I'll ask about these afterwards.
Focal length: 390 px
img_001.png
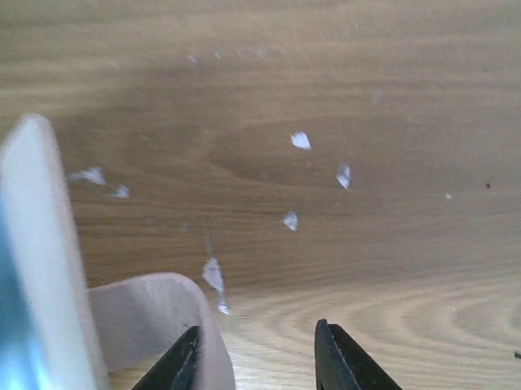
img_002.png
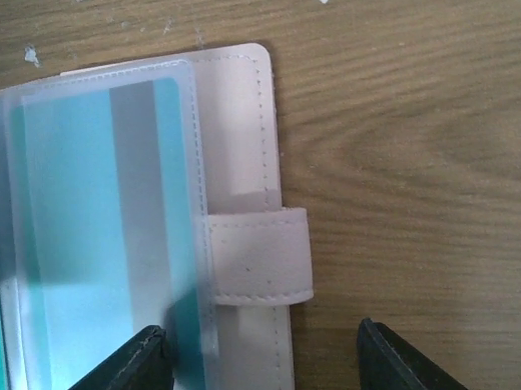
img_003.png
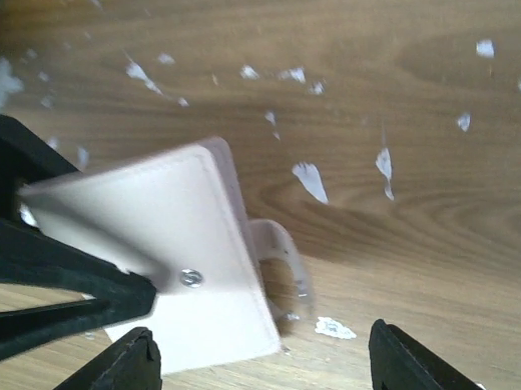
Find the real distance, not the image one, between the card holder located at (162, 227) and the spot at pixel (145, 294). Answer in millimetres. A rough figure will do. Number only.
27
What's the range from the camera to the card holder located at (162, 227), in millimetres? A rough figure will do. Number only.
135
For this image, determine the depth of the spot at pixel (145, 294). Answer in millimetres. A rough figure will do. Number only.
141
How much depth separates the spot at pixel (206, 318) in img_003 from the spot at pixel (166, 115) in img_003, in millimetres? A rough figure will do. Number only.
51
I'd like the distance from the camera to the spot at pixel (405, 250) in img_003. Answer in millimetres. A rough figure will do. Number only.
172
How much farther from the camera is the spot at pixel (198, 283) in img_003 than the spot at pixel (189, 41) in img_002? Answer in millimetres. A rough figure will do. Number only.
44
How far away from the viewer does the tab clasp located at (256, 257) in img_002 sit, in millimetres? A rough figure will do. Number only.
92
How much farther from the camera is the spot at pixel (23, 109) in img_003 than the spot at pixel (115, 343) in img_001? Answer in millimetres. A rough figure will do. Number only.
101
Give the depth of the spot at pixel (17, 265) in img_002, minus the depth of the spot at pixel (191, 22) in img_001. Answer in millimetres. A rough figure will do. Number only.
-43
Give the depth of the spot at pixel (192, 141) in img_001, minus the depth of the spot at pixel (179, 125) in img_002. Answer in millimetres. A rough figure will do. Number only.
57
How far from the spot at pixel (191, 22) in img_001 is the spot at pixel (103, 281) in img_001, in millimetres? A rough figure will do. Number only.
104
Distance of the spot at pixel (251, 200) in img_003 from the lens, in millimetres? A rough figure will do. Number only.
196
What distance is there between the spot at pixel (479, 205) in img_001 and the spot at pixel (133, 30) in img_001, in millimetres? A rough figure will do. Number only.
151
